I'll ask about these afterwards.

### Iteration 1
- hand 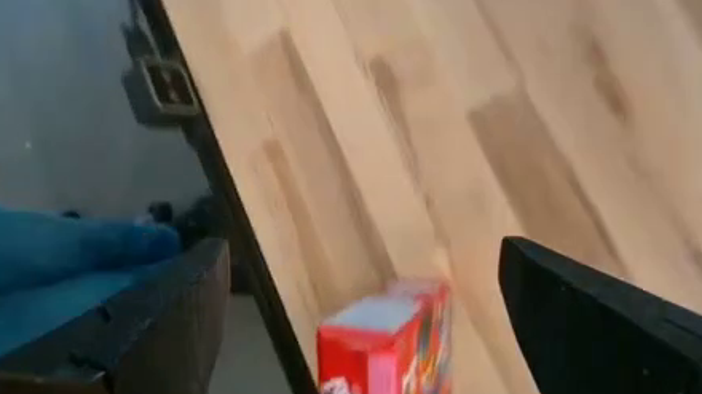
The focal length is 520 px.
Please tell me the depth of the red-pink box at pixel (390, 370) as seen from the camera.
24.4 centimeters


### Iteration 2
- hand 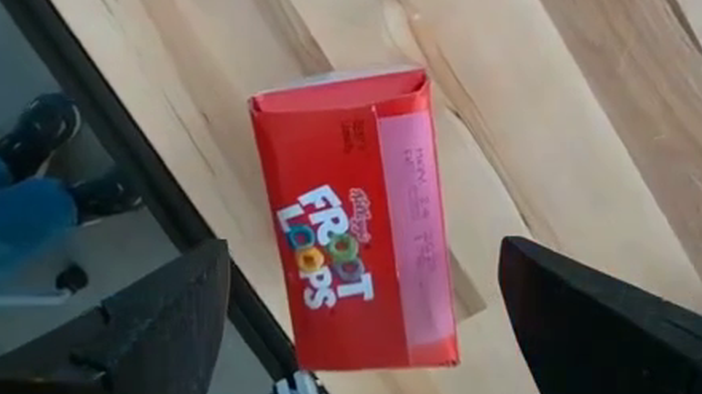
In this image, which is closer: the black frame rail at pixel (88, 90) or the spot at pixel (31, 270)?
the black frame rail at pixel (88, 90)

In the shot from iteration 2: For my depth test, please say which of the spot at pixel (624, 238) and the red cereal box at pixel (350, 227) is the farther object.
the spot at pixel (624, 238)

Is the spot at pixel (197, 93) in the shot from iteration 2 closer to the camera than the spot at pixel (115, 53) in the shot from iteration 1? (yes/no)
yes

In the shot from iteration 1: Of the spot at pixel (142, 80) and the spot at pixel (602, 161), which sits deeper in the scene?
the spot at pixel (142, 80)

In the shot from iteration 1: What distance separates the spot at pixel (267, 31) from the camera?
39.4 centimeters

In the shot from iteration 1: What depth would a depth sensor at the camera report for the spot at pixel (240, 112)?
40.7 centimeters

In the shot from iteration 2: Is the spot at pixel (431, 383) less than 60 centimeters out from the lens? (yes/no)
yes

